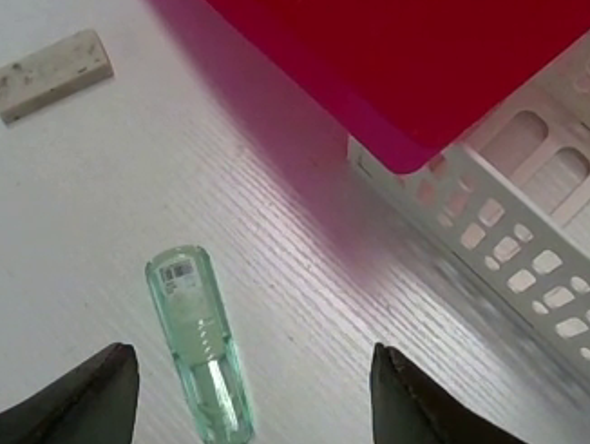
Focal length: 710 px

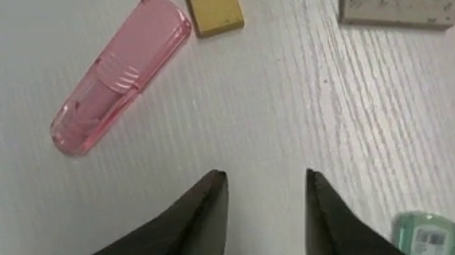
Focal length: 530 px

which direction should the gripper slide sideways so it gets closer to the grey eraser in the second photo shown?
right
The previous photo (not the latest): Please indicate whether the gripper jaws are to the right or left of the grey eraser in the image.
right
